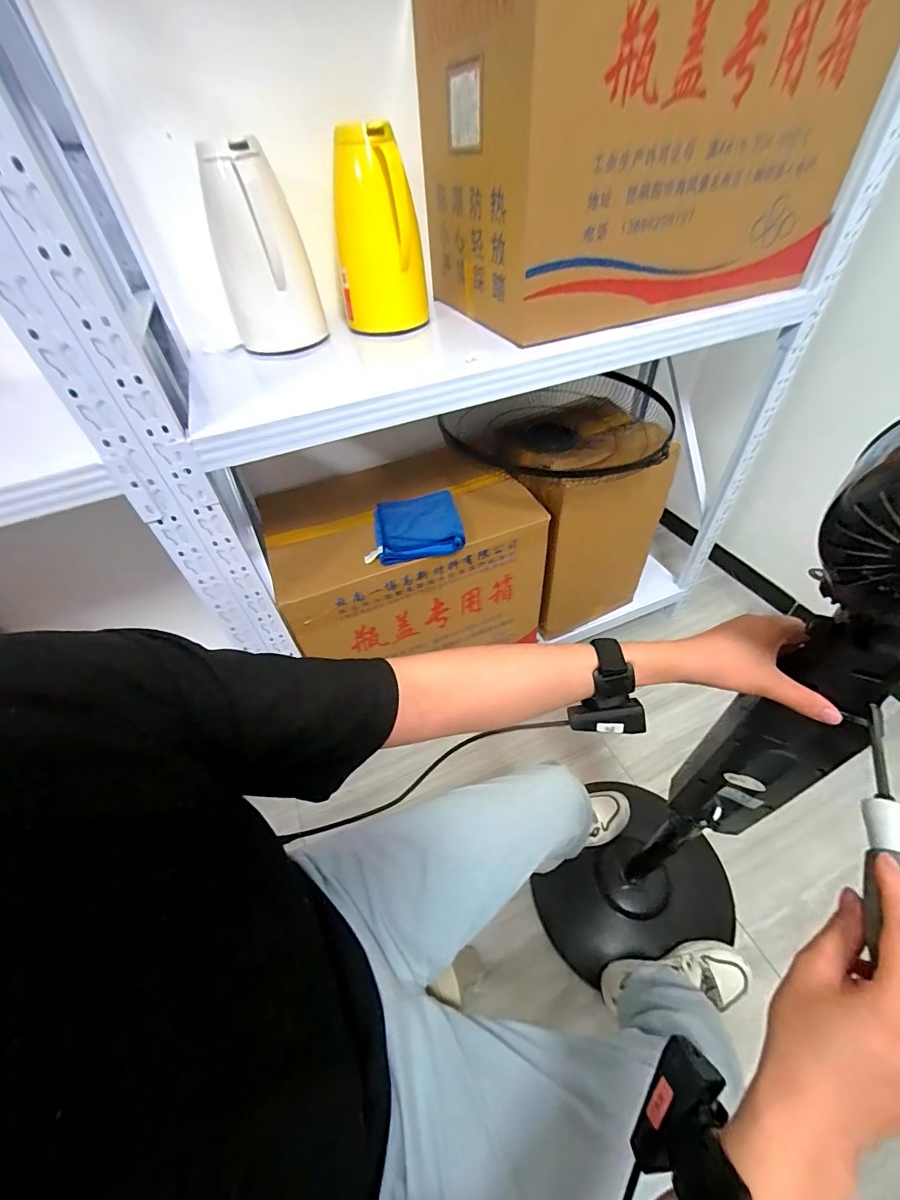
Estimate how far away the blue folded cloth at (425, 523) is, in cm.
92.8
